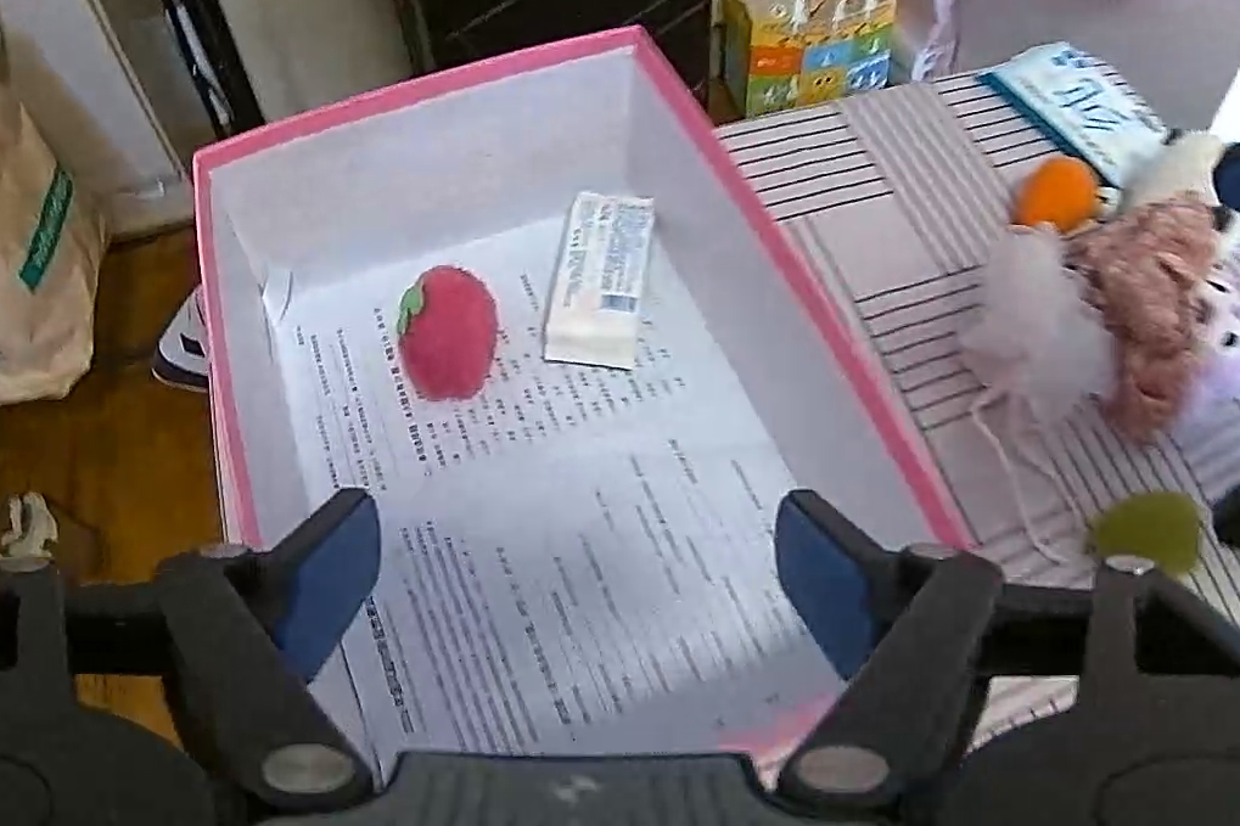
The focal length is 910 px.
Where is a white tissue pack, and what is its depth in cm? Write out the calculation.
Position in the image: (606, 281)
Opposite edges: (553, 274), (645, 285)
Span in pixels = √((645 - 553)² + (285 - 274)²) = 93 px
True span ≈ 4.3 cm
Distance from the camera = focal length · true span / span in pixels = 910 · 4.3 / 93 = 42.1 cm
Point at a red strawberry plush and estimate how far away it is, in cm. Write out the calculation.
Position in the image: (448, 330)
Opposite edges: (447, 264), (447, 400)
Span in pixels = 400 - 264 = 136 px
True span ≈ 6.0 cm
Distance from the camera = focal length · true span / span in pixels = 910 · 6.0 / 136 = 40.1 cm
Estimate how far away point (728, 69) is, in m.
1.405
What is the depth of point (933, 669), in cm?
7.5
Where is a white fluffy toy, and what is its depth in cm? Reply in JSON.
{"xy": [1037, 324], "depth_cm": 36.6}
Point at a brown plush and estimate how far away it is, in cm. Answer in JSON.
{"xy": [1160, 301], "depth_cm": 34.9}
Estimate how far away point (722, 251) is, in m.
0.374
